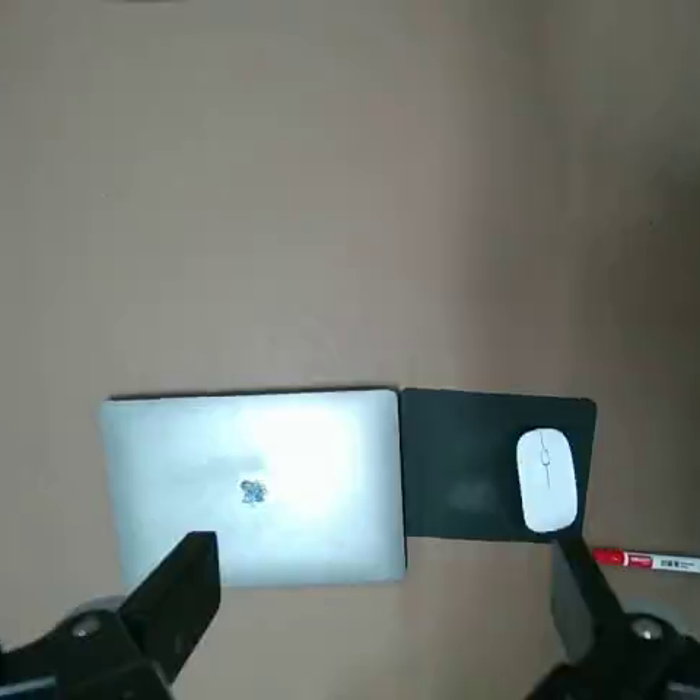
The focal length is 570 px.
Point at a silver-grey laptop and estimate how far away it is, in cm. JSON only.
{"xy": [292, 474], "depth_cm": 58.9}
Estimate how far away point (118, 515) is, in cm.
59.5
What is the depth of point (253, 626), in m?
0.624
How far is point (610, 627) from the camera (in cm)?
9.9
